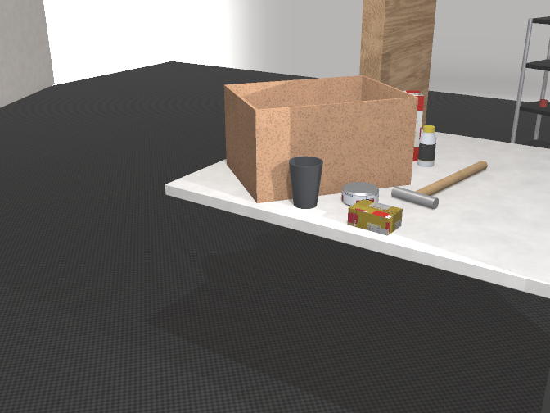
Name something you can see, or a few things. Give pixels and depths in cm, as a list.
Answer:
- cup [305,180]: 138.1 cm
- can [359,192]: 141.1 cm
- box [375,216]: 128.5 cm
- hammer [437,187]: 148.8 cm

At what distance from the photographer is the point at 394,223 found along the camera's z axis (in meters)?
1.296

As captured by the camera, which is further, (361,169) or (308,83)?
(308,83)

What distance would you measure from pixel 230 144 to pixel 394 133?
0.428 meters

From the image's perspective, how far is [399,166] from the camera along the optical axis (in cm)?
153.2

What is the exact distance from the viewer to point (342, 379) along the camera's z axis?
1.943 m

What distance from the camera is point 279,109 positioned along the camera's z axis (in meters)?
1.381

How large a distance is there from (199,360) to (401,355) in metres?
0.666

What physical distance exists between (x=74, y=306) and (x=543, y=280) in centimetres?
176.7

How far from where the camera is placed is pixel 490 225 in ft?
4.357

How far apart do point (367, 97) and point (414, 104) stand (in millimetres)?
254

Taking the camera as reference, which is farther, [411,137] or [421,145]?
[421,145]

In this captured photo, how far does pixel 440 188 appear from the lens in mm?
1497

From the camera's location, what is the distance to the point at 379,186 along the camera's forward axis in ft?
5.033

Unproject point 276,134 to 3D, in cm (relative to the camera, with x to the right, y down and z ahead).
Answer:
(0.3, -16.1, 140.1)

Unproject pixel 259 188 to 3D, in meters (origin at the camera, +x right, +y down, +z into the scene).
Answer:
(-0.035, -0.041, 1.437)

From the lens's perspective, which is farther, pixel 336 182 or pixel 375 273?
pixel 375 273

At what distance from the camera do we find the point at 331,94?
1.726m
